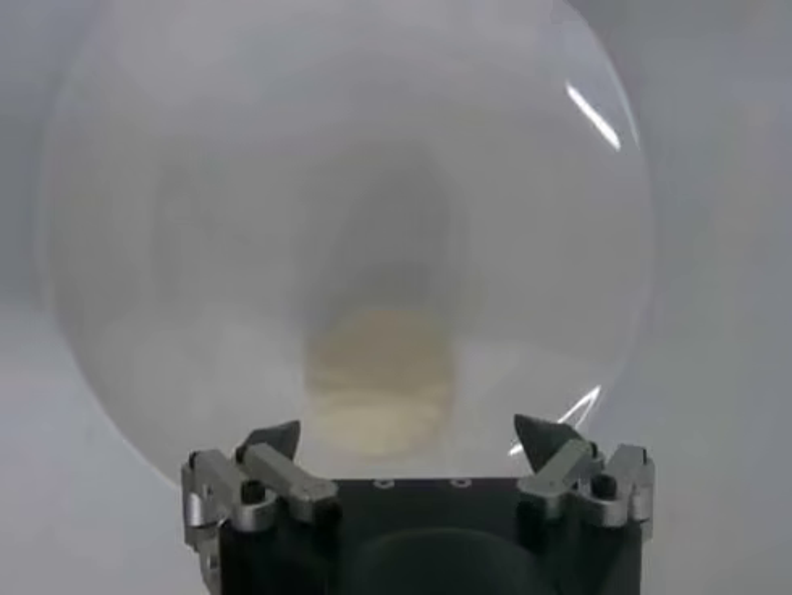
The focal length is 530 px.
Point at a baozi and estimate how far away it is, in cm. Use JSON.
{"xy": [379, 384], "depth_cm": 29.7}
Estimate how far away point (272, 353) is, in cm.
28.2
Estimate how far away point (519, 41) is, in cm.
28.4
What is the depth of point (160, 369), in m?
0.268
